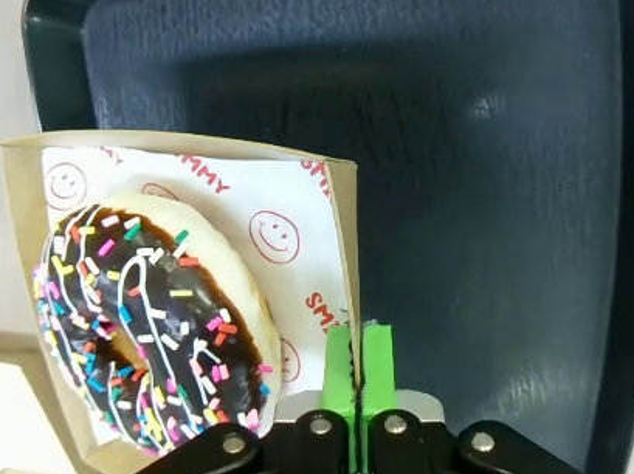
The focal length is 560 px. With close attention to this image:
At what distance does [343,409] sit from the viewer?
0.371 ft

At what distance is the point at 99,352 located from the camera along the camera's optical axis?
163mm

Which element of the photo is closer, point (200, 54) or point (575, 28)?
point (575, 28)

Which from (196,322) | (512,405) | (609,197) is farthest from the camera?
(512,405)

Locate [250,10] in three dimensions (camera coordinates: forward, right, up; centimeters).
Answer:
(23.2, -3.0, 9.9)

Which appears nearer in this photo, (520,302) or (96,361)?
(96,361)

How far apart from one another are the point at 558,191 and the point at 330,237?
143 millimetres

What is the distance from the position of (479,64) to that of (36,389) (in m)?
0.32

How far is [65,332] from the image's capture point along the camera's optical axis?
0.16 meters

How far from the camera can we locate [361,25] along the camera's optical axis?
0.23m

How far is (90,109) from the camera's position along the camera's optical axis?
261 mm

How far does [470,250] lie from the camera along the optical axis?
0.26 m

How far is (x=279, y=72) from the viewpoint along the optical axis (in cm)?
24.0

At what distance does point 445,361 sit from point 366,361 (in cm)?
17.2

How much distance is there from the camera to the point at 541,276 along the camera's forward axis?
258 mm

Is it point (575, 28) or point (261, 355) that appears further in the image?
point (575, 28)

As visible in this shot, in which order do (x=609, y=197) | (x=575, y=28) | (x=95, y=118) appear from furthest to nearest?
(x=95, y=118), (x=609, y=197), (x=575, y=28)

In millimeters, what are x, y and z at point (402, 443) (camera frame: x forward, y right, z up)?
(97, 15, -38)

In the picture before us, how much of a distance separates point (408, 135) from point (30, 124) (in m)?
0.20

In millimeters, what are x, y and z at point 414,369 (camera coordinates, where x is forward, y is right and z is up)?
(290, 51, -71)

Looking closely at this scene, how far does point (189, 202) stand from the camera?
0.16 meters

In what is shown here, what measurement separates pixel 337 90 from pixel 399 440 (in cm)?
17.4

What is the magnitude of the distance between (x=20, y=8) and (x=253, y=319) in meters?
0.23
